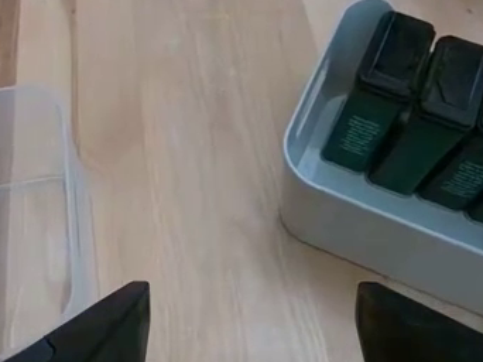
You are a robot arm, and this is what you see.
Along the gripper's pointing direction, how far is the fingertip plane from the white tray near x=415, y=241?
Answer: Approximately 0.109 meters
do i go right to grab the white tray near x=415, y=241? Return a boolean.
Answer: True
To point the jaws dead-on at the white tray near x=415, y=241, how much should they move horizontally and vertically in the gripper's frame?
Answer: Right 0.089 meters; down 0.032 meters
